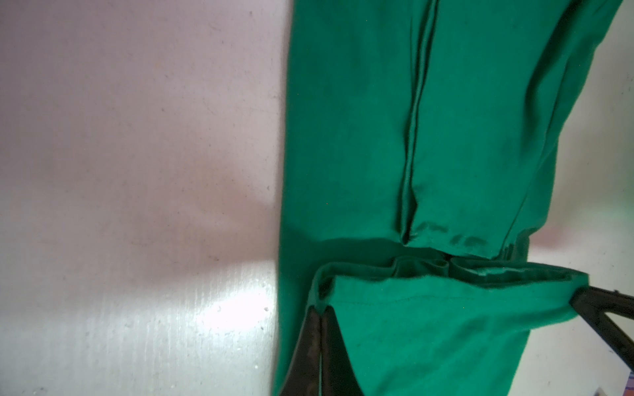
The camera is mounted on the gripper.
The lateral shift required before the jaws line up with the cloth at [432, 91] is 6 centimeters to the right.
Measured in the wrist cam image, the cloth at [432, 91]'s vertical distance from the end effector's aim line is 8 centimeters up.
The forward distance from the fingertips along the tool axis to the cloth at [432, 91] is 7 centimeters.
